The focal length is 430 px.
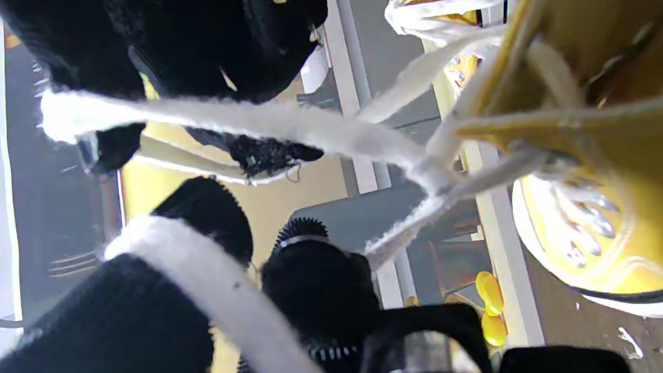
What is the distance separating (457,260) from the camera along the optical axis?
1.605 feet

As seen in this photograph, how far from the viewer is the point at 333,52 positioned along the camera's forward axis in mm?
616

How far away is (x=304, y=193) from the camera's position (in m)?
0.569

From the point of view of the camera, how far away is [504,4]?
0.268 meters

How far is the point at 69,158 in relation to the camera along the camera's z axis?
66.1 cm

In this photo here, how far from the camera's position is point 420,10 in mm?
294

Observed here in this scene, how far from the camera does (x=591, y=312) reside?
0.756 feet

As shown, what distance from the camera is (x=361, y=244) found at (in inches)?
20.59
